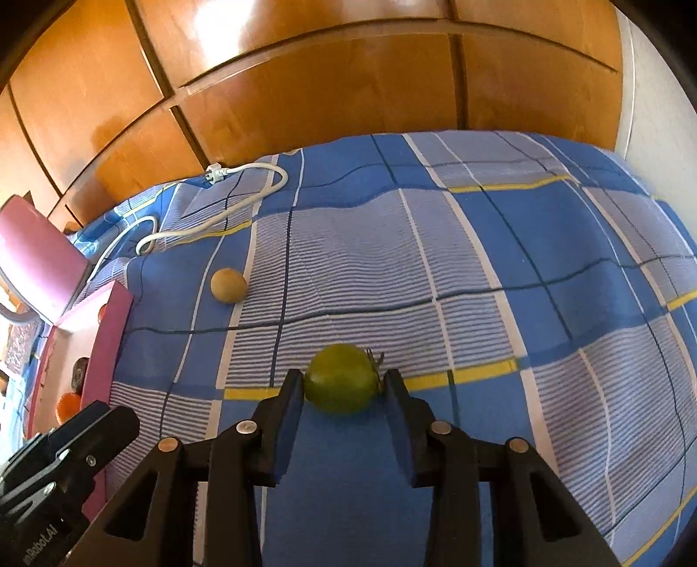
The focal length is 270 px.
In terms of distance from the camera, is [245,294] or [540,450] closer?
[540,450]

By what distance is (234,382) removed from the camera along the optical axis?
0.144 metres

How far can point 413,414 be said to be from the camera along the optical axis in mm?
83

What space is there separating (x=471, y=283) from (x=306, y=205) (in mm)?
150

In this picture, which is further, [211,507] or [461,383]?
[461,383]

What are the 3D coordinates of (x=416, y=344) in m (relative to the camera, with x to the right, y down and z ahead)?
(0.038, 0.021, 0.133)

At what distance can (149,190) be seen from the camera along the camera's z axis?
339 millimetres

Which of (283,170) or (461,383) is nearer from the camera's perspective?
(461,383)

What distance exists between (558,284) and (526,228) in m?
0.053

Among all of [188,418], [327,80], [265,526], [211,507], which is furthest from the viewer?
[327,80]

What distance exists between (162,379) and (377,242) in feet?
0.595

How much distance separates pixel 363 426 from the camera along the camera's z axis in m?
0.115

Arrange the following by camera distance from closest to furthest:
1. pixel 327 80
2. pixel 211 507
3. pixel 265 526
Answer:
pixel 211 507
pixel 265 526
pixel 327 80

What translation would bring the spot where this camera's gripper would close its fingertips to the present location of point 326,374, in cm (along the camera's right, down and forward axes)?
(-0.7, -0.8, -2.3)

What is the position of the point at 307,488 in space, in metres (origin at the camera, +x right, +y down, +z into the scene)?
(-0.015, 0.084, 0.101)

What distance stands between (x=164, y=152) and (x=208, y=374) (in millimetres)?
370

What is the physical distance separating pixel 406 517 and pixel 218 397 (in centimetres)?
12.1

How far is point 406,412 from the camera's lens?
0.085 meters

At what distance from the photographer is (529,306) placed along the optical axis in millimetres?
127

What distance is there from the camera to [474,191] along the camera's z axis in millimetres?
193

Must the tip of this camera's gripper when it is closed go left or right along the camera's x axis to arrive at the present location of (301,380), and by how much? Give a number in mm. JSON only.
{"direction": "left", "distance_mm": 18}

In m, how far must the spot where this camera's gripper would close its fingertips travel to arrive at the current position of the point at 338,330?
0.029

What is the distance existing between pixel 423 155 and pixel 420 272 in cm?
16.6

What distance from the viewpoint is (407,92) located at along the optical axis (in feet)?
0.856

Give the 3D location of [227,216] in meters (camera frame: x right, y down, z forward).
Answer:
(-0.109, -0.084, 0.231)

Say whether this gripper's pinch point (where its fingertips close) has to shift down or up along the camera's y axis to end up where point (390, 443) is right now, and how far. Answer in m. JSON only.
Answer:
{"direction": "down", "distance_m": 0.026}

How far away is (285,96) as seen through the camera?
0.264 metres
